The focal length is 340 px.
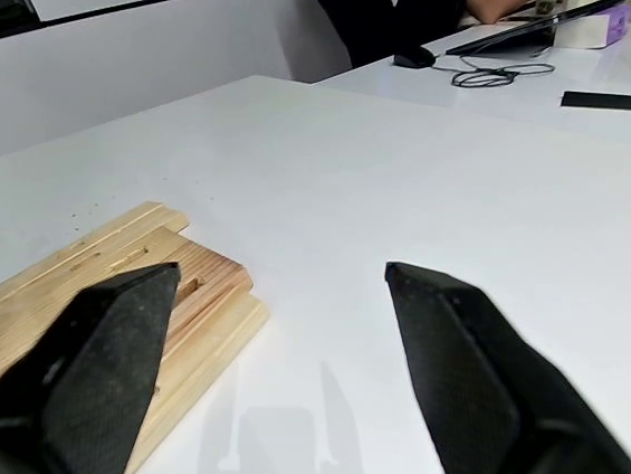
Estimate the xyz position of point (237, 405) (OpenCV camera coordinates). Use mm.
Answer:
(-50, 108, 212)

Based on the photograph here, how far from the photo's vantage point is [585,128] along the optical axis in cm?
45.7

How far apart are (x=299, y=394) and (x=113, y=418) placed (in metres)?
0.168

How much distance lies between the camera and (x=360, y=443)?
189mm

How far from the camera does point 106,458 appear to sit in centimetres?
6.1

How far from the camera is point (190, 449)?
0.633ft

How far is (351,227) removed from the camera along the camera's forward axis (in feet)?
1.145

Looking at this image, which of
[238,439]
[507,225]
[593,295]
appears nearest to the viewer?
[238,439]

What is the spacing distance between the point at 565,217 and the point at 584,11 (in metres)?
0.630

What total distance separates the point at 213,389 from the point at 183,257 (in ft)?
0.407

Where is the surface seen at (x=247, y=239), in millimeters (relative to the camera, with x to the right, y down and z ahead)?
(-72, 3, 352)

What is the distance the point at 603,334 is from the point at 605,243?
101 mm

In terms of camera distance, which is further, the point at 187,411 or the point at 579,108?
the point at 579,108

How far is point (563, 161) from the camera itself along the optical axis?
1.315 feet

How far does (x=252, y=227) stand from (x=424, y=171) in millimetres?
217

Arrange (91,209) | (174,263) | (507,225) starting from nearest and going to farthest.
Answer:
(174,263)
(507,225)
(91,209)

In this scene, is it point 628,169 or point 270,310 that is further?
point 628,169

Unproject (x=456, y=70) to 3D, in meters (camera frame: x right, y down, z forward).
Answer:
(0.283, -0.334, 0.719)

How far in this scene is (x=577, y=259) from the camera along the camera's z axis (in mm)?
282

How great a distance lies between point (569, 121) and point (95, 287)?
583 millimetres

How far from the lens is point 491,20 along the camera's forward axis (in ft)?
3.503

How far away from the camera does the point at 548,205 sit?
13.44 inches

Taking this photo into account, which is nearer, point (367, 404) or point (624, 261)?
point (367, 404)
